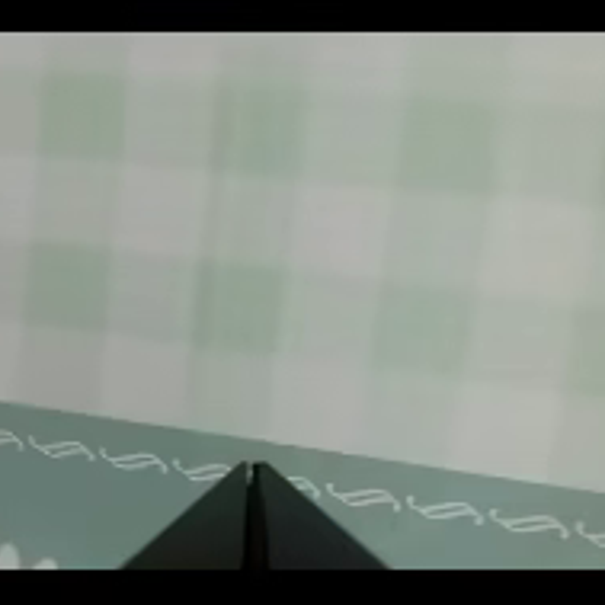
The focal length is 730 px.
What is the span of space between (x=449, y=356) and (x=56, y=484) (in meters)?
0.20

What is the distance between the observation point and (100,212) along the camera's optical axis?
329 mm

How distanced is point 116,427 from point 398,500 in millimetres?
135

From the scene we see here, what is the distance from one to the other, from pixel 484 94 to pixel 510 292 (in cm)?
8.2

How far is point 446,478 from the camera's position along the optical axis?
0.33 metres

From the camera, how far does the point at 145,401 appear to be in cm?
33.8

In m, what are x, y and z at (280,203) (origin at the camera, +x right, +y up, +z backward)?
(-0.010, 0.043, -0.323)

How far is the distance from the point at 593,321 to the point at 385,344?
0.09 m

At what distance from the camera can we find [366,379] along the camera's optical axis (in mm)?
327

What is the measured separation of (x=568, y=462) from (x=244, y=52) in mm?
222

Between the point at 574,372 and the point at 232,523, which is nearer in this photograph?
the point at 232,523

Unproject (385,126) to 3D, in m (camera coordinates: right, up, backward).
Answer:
(0.034, 0.074, -0.315)

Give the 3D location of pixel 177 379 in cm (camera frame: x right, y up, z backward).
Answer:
(-5.8, -3.6, -33.5)

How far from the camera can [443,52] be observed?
30.8 centimetres

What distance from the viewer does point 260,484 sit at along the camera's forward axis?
175 mm

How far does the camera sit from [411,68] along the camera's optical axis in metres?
0.31

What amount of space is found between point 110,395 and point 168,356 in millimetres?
35

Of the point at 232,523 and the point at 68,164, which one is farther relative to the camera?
the point at 68,164

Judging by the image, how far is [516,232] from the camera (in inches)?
12.45

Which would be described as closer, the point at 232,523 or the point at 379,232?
the point at 232,523

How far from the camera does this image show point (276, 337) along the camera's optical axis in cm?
32.9
